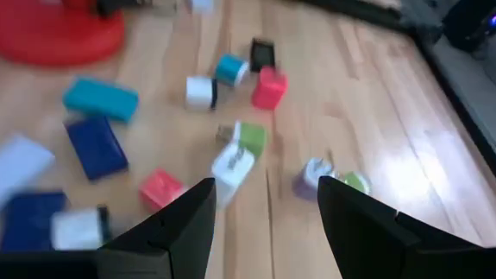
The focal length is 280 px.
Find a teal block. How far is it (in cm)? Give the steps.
Position in the image: (96, 98)
Opposite edges: (67, 91), (135, 107)
Span in the image = √((135 - 67)² + (107 - 91)²) = 70 px
Physical span ≈ 6.5 cm
Distance = focal length × physical span / span in the image = 280 × 6.5 / 70 = 26.0 cm
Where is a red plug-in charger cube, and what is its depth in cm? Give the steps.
Position in the image: (270, 90)
Opposite edges: (263, 109), (276, 71)
Span in the image = √((276 - 263)² + (109 - 71)²) = 40 px
Physical span ≈ 4.9 cm
Distance = focal length × physical span / span in the image = 280 × 4.9 / 40 = 34.3 cm
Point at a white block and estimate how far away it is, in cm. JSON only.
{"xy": [11, 167], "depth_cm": 21.9}
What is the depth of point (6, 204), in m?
0.205
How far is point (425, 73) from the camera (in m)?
0.538
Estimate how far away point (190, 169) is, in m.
0.279
